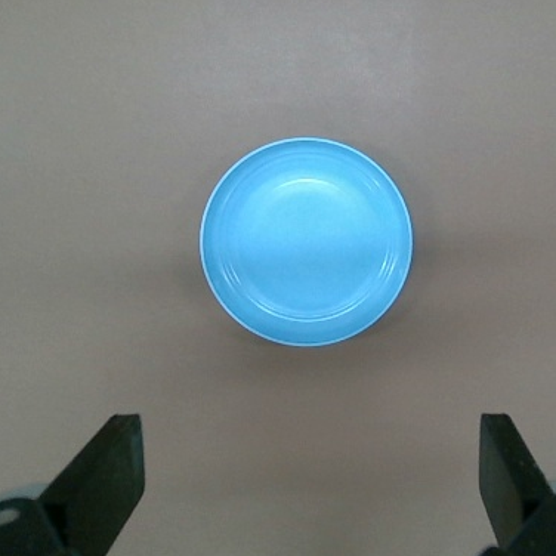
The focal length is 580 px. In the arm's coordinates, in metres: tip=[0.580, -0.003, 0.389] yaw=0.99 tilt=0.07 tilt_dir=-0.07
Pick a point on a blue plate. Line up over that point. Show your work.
Blue plate: pixel (306, 237)
Spot straight below the gripper: (325, 216)
Offset right in the picture ≈ -0.018 m
Offset up in the picture ≈ -0.019 m
Picture right, in the arm's axes = (cos(yaw), sin(yaw)) = (cos(0.99), sin(0.99)) = (0.549, 0.836)
Picture up, in the arm's axes = (-sin(yaw), cos(yaw)) = (-0.836, 0.549)
Move = offset right × picture right + offset up × picture up = -0.018 × (0.549, 0.836) + (-0.019) × (-0.836, 0.549) = (0.006, -0.025) m
Goal = tip + move = (0.580, -0.003) + (0.006, -0.025) = (0.586, -0.028) m
Distance to move = √(0.006² + (-0.025)²) = 0.026 m
Lined up before the move (within 0.02 m)? 0.026 ≥ 0.02, so no
